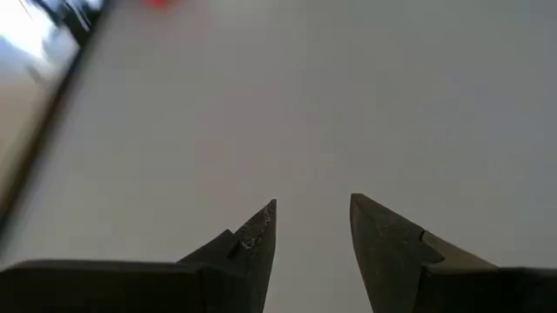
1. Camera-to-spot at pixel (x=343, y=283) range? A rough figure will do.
Roughly 208 millimetres.
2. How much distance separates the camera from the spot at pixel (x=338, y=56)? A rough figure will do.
Depth: 307 millimetres.
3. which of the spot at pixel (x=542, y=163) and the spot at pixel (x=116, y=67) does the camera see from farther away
The spot at pixel (x=116, y=67), by depth.
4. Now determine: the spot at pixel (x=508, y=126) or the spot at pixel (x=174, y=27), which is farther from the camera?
The spot at pixel (x=174, y=27) is further away.
